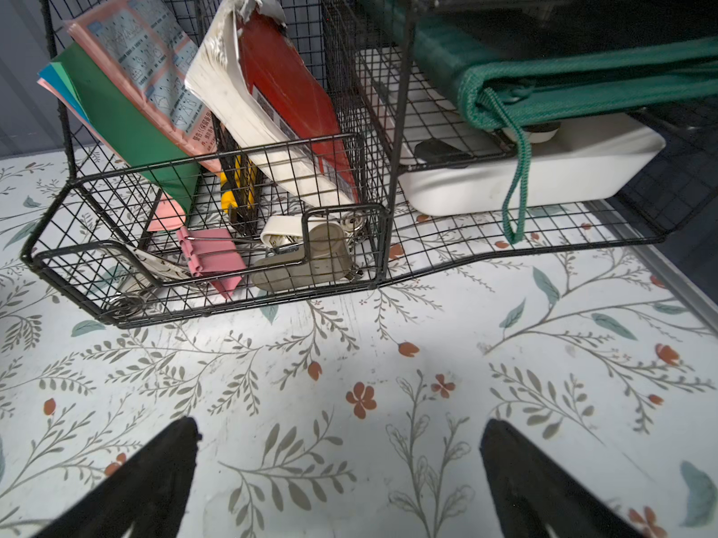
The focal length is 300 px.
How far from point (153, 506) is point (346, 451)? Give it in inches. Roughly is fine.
4 in
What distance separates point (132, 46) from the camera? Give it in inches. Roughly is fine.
9 in
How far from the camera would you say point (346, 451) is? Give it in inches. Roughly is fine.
6 in
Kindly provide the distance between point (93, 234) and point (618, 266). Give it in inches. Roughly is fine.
16 in
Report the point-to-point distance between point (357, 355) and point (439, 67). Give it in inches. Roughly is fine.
6 in
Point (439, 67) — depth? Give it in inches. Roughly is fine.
7 in
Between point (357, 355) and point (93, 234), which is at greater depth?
Point (93, 234)
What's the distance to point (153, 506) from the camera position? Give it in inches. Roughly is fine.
3 in
